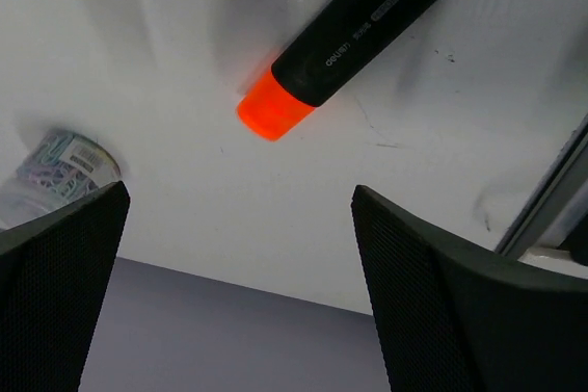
What lateral correction lines the TCP up with the orange-capped highlighter at 349,28 (millimeters)? Answer: Best guess: 39 mm right.
Please estimate how far the orange-capped highlighter at 349,28 lies ahead of the gripper tips along its pointing axis. Give it in millimeters. Answer: 43 mm forward.
